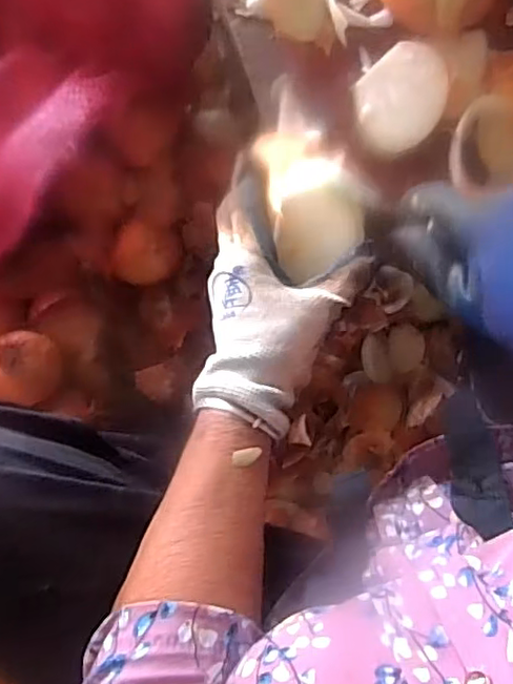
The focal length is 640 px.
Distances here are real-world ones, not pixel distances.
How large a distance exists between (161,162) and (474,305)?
1.414ft

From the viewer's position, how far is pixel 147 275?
690mm

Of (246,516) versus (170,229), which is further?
(170,229)

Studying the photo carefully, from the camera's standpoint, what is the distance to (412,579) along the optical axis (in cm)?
27.4

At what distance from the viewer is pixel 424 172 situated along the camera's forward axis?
0.46m

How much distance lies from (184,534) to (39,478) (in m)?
0.09

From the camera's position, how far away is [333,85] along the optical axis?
469mm

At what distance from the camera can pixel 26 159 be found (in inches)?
22.74

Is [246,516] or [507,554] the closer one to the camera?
[507,554]

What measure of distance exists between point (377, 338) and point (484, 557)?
18.13 inches

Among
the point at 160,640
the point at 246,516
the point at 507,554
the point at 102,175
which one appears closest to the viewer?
the point at 507,554

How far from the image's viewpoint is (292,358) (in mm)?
374

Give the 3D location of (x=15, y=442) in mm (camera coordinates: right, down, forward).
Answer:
(-136, 60, 382)

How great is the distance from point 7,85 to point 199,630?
0.51 metres

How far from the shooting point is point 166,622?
0.31 meters

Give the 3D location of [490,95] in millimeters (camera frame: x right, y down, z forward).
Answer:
(164, -170, 438)

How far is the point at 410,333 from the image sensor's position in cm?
72.6

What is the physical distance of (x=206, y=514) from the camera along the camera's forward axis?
1.125ft

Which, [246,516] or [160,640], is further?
[246,516]

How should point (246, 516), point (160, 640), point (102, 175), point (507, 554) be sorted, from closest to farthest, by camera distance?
point (507, 554)
point (160, 640)
point (246, 516)
point (102, 175)

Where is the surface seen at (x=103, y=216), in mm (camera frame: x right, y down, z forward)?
(-152, -125, 688)

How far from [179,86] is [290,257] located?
0.33m

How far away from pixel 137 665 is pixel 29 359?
0.38m
